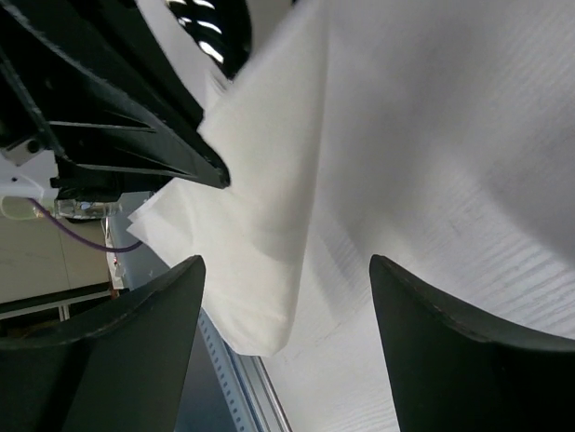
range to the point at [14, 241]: 2588 millimetres
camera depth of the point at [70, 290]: 2616 millimetres
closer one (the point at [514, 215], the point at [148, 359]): the point at [148, 359]
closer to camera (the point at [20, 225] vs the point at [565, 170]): the point at [565, 170]
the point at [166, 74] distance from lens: 149 millimetres
